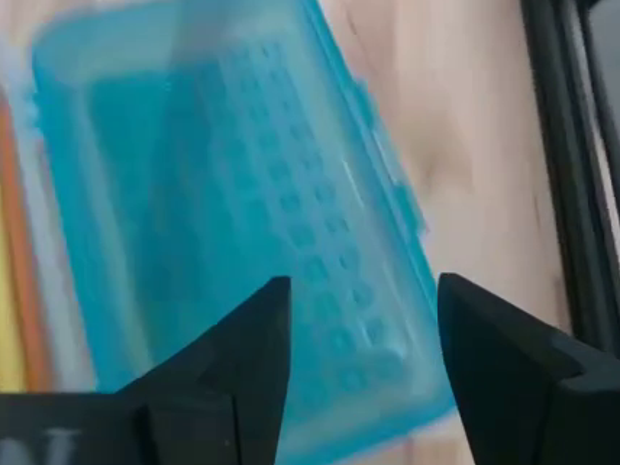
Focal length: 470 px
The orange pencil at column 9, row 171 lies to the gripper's left.
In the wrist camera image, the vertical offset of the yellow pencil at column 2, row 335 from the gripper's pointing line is 5.1 cm down.
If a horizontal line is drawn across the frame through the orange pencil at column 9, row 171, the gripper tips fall below it.
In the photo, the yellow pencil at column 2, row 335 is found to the left of the gripper.
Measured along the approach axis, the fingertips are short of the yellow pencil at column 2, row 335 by 5.7 cm.
